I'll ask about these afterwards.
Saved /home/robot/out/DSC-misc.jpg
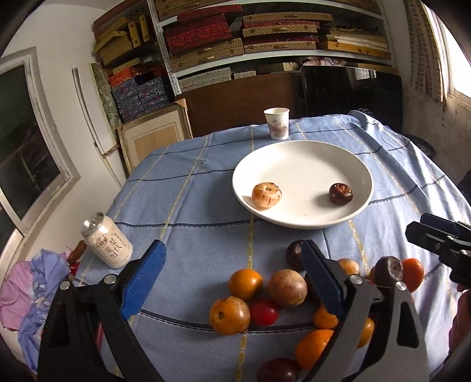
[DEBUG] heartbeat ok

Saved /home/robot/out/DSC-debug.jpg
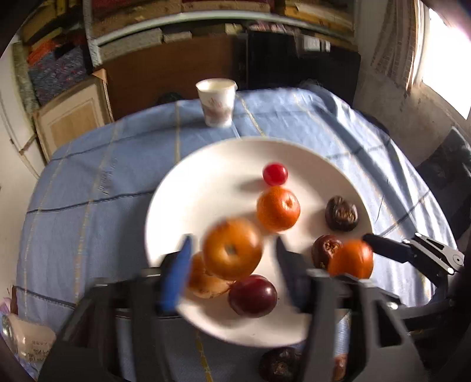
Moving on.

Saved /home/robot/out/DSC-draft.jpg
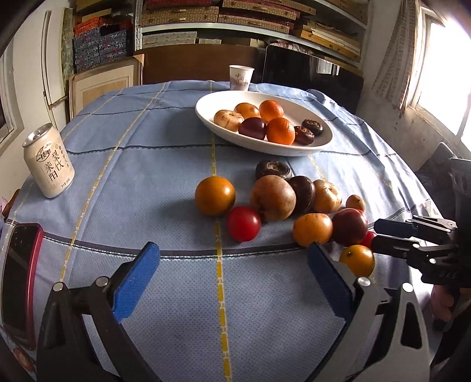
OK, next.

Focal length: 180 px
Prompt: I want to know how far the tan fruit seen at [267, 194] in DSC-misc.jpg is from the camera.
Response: The range from the camera to the tan fruit seen at [267, 194] in DSC-misc.jpg is 26.4 cm.

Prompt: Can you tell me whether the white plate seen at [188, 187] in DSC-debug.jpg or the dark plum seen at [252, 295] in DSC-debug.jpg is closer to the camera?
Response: Between the white plate seen at [188, 187] in DSC-debug.jpg and the dark plum seen at [252, 295] in DSC-debug.jpg, the one that comes first in depth is the dark plum.

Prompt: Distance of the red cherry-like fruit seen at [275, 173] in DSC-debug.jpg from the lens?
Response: The estimated depth of the red cherry-like fruit seen at [275, 173] in DSC-debug.jpg from the camera is 21.6 cm.

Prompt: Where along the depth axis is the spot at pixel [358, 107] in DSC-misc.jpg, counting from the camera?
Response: Along the camera's viewing axis, the spot at pixel [358, 107] in DSC-misc.jpg is 98.7 cm out.

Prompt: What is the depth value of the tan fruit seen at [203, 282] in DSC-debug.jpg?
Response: The tan fruit seen at [203, 282] in DSC-debug.jpg is at a depth of 13.1 cm.

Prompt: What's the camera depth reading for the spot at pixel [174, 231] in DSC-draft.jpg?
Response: The spot at pixel [174, 231] in DSC-draft.jpg lies at roughly 15.9 cm from the camera.

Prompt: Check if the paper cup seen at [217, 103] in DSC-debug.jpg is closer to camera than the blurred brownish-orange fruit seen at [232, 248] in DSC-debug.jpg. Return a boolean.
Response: False

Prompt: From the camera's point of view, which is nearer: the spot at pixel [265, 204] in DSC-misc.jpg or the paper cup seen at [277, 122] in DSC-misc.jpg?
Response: The spot at pixel [265, 204] in DSC-misc.jpg and the paper cup seen at [277, 122] in DSC-misc.jpg differ in depth, and the closer of them is the spot at pixel [265, 204] in DSC-misc.jpg.

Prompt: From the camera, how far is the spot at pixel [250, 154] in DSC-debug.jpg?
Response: The range from the camera to the spot at pixel [250, 154] in DSC-debug.jpg is 25.2 cm.

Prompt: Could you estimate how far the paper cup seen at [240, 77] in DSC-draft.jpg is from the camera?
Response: In camera coordinates, the paper cup seen at [240, 77] in DSC-draft.jpg has a depth of 42.7 cm.

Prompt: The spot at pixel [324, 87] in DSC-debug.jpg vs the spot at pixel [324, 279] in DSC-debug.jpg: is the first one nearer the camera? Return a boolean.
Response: False

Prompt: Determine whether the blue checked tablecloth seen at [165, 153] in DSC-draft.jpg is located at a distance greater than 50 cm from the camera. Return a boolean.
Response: False

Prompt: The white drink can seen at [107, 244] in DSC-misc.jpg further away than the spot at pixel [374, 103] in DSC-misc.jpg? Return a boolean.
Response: False

